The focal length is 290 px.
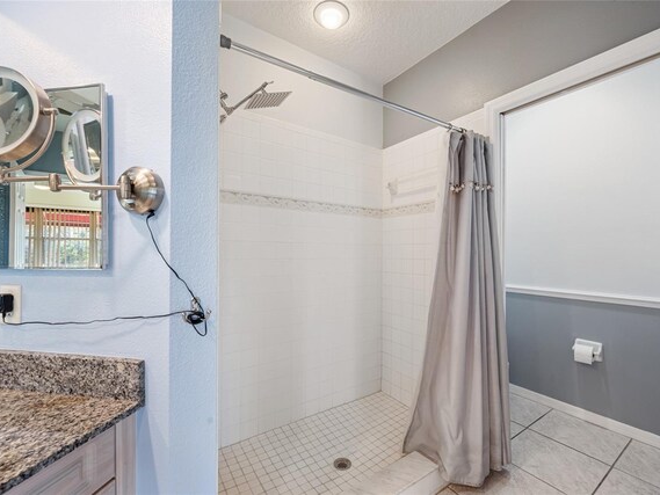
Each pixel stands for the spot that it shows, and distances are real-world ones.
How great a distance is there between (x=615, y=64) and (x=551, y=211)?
1.28 m

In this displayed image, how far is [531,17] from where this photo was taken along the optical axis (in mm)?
1486

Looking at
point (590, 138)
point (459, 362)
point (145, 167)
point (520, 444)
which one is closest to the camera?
point (145, 167)

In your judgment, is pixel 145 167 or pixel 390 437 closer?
pixel 145 167

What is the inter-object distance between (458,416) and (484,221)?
1.01m

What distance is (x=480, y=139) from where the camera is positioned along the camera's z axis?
5.14 ft

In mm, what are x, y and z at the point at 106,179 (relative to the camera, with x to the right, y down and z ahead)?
(-617, -191, 843)

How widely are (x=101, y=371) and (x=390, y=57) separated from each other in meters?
2.40

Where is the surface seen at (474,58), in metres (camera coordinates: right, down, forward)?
(0.91, -1.18, 1.77)

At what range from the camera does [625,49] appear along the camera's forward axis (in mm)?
1154

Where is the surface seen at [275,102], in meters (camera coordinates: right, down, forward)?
(-0.30, -0.82, 1.67)

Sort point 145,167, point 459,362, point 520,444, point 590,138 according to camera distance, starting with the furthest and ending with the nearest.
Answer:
point 590,138, point 520,444, point 459,362, point 145,167

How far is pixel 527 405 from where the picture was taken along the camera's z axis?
215 centimetres

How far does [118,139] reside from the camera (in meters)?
0.85

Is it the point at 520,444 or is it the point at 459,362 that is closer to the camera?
the point at 459,362

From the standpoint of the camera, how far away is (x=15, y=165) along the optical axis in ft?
2.93

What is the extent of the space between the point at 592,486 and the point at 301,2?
295 cm

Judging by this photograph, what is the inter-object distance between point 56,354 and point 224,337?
3.02 feet

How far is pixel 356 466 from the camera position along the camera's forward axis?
5.13ft

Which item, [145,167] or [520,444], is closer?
[145,167]

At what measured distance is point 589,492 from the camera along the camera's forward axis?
4.38 feet

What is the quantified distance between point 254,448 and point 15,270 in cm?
147

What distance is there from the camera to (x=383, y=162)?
243cm
